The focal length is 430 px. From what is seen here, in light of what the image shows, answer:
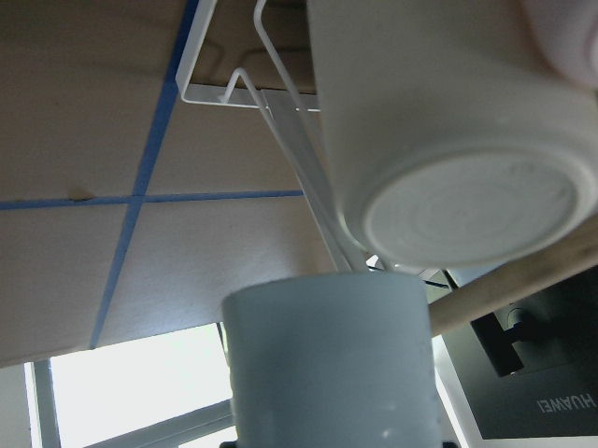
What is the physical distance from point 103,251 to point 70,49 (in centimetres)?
22.4

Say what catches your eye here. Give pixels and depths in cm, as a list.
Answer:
- white plastic cup [467,215]: 9.4 cm

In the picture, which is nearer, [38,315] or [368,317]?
[368,317]

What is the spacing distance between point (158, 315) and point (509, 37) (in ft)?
1.977

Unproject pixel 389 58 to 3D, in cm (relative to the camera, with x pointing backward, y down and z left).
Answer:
(-8.6, -3.3, -1.8)

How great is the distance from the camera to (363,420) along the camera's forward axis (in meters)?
0.094

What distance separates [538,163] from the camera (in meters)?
0.081

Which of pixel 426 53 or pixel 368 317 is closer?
pixel 426 53

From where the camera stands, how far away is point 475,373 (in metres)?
0.806

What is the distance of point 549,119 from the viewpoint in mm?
74

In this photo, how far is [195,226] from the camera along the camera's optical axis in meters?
0.405

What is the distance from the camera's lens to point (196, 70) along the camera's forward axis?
0.788ft

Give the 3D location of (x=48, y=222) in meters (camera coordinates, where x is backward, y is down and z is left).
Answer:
(-0.321, 0.000, 0.188)

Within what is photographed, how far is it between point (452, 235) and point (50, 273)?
1.286 feet

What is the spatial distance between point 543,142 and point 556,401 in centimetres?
69.6

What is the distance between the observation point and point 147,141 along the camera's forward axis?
280 mm

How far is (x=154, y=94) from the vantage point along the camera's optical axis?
247 mm
